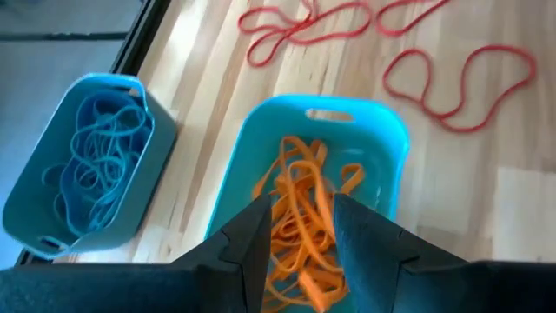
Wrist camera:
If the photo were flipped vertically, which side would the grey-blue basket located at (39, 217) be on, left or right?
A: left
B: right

A: left

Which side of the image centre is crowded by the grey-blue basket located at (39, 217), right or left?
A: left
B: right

A: left

